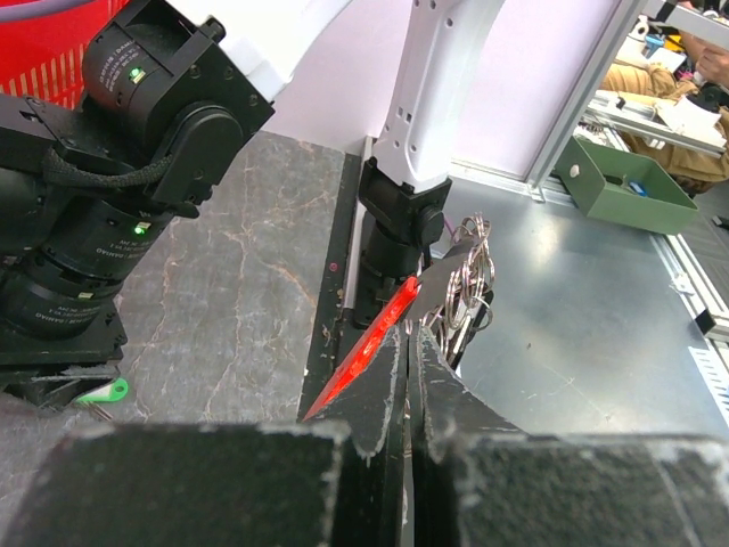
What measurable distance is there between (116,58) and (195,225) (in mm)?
339

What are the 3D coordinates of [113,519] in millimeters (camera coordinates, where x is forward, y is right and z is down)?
(32, -15, 15)

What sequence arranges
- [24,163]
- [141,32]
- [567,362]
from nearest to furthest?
[24,163] → [141,32] → [567,362]

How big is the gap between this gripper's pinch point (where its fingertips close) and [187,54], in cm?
17.4

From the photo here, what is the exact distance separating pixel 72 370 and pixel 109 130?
16.2cm

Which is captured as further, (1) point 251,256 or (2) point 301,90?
(2) point 301,90

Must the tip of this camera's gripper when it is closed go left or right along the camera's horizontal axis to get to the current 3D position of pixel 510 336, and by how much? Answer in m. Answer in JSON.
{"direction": "right", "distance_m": 0.156}

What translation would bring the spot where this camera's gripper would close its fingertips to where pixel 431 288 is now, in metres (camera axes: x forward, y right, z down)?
(0.033, 0.011, -0.013)

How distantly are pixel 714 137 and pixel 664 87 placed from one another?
0.26m

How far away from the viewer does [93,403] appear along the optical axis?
0.41m

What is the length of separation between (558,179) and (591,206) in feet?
0.38

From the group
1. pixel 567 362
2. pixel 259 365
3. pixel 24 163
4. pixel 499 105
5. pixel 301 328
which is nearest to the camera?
pixel 24 163

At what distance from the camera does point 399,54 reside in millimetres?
715

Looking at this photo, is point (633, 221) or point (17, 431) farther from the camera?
point (633, 221)

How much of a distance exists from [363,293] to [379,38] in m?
0.39

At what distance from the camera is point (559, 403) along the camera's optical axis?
50.3 centimetres

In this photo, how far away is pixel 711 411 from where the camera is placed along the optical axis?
54.4 centimetres

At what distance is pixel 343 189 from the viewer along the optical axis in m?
0.69

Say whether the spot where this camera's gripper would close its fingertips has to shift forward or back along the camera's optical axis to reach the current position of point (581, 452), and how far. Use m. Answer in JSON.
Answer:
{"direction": "back", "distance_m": 0.117}

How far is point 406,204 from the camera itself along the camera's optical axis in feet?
1.52

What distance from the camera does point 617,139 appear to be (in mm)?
1097

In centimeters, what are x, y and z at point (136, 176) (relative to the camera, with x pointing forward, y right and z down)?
(24.3, -10.6, -4.6)

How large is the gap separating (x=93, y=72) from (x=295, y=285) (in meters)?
0.32

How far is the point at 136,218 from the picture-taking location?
26.7 centimetres

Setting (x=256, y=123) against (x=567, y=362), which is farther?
(x=567, y=362)

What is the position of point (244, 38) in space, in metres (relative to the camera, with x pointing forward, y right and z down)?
(0.243, -0.057, -0.114)

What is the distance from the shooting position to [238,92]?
25.5 cm
